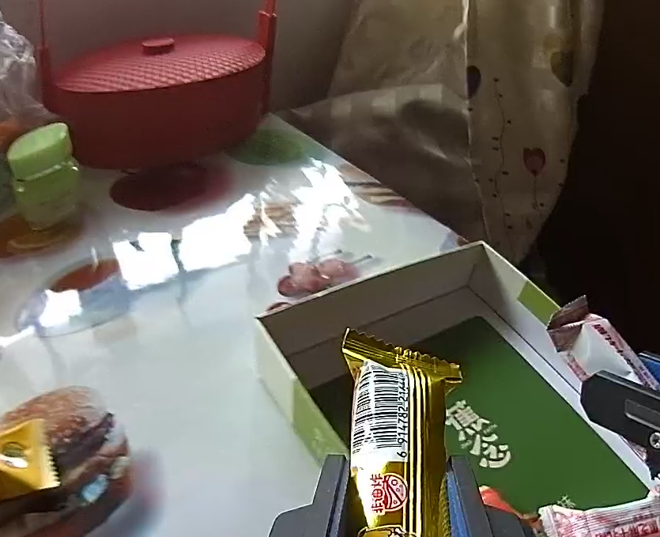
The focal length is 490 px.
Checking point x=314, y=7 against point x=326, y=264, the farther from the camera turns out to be point x=314, y=7.
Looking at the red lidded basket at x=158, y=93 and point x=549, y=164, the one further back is point x=549, y=164.
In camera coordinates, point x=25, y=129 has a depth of 34.6 cm.
